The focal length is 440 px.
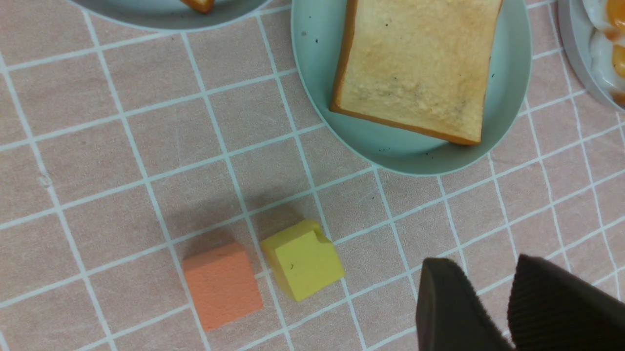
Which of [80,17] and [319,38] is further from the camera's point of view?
[319,38]

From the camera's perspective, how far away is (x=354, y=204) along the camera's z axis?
12.07 inches

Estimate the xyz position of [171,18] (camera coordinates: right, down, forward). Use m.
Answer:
(-0.084, -0.096, 0.260)

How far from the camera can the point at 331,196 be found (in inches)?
11.85

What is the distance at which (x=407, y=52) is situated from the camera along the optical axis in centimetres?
29.9

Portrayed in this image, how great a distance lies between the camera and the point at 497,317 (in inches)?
13.62

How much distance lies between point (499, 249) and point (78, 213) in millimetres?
297

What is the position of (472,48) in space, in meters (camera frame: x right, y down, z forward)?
(0.112, -0.095, 0.316)

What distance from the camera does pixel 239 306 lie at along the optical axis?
0.801 feet

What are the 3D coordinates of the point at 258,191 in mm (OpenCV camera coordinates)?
(-37, 7, 284)

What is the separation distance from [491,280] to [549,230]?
6.9cm

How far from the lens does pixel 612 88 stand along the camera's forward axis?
1.246 ft

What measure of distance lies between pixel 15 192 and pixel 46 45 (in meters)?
0.083

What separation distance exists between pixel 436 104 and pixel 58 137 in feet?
0.776

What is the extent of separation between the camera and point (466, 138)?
314 mm

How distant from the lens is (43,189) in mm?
245

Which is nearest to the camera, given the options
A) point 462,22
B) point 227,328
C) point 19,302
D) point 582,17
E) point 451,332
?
point 451,332

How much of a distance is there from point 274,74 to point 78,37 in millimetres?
114

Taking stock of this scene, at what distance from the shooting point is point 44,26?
0.804 feet

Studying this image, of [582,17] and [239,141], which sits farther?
[582,17]

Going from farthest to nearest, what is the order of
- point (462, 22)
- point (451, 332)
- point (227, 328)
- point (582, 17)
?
point (582, 17), point (462, 22), point (227, 328), point (451, 332)

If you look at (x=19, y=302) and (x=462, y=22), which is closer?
(x=19, y=302)

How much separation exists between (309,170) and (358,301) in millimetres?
97
